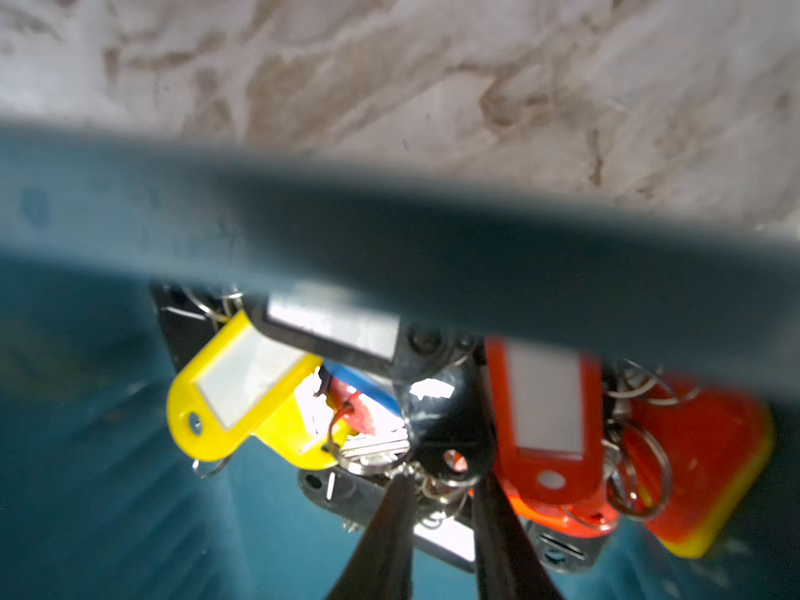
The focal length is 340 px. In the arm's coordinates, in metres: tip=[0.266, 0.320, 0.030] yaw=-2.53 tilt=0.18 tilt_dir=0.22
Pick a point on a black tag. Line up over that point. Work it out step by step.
Black tag: at (453, 457)
Spot straight below the gripper: (446, 490)
Offset right in the picture: about 0.002 m
Offset up in the picture: about 0.020 m
Picture right, in the arm's axes = (cos(yaw), sin(yaw)) = (cos(-2.53), sin(-2.53)) = (-0.819, -0.574)
Picture up, in the arm's axes = (-sin(yaw), cos(yaw)) = (0.574, -0.819)
Move = offset right * picture right + offset up * picture up = 0.002 * (-0.819, -0.574) + 0.020 * (0.574, -0.819) = (0.010, -0.018) m
New position = tip + move = (0.266, 0.320) + (0.010, -0.018) = (0.276, 0.302) m
Length of the move = sqrt(0.010^2 + (-0.018)^2) = 0.021 m
Lined up already (within 0.02 m)? 0.021 >= 0.02, so no
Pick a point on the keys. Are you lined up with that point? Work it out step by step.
Keys: at (543, 431)
Spot straight below the gripper: (446, 490)
Offset right in the picture: about 0.021 m
Offset up in the picture: about 0.032 m
Picture right, in the arm's axes = (cos(yaw), sin(yaw)) = (cos(-2.53), sin(-2.53)) = (-0.819, -0.574)
Picture up, in the arm's axes = (-sin(yaw), cos(yaw)) = (0.574, -0.819)
Move = offset right * picture right + offset up * picture up = 0.021 * (-0.819, -0.574) + 0.032 * (0.574, -0.819) = (0.001, -0.038) m
New position = tip + move = (0.266, 0.320) + (0.001, -0.038) = (0.267, 0.282) m
Length of the move = sqrt(0.001^2 + (-0.038)^2) = 0.038 m
Lined up (within 0.02 m)? 0.038 >= 0.02, so no
